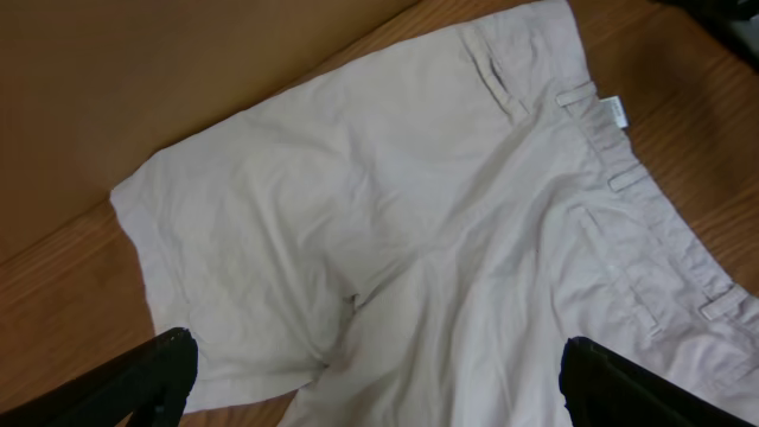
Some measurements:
Measured along the approach axis, the fingertips are short of the shorts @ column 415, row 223 by 29.1 centimeters.
The lateral offset of the small white label from the gripper fingertips is 25.8 centimeters right.
The TCP must translate sideways to align with the shorts, by 3.6 centimeters right.
